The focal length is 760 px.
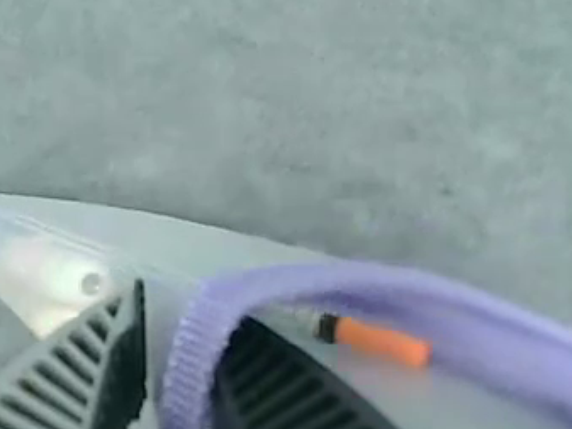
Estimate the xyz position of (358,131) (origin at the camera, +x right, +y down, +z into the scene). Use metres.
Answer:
(0.036, -0.041, 0.383)

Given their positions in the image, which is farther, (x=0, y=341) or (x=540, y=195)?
(x=540, y=195)

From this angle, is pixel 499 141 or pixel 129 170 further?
pixel 499 141

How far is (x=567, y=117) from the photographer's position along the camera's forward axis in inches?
17.14

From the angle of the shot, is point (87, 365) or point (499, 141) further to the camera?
point (499, 141)

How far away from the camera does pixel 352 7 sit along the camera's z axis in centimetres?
40.8

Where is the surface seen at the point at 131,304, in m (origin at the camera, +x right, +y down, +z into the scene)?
(-0.025, 0.015, 0.125)

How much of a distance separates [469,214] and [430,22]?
110mm

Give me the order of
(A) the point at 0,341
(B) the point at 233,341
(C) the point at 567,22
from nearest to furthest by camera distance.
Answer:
1. (B) the point at 233,341
2. (A) the point at 0,341
3. (C) the point at 567,22

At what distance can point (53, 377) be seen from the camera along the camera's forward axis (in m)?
0.10

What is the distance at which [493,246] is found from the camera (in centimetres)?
38.9

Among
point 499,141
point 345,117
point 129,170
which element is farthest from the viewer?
point 499,141

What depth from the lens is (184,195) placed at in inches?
13.29

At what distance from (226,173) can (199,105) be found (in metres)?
0.04

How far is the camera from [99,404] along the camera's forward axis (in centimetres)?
10.0

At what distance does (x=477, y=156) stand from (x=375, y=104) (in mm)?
60

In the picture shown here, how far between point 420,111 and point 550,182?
3.11 inches

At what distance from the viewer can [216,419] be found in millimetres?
110

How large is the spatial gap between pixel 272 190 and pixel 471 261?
0.10 meters

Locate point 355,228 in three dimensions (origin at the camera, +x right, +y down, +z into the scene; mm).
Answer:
(32, 6, 365)

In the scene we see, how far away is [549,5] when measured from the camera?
46.1 centimetres

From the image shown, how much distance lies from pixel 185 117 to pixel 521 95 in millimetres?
192

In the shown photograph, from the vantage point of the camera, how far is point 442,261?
0.38 m
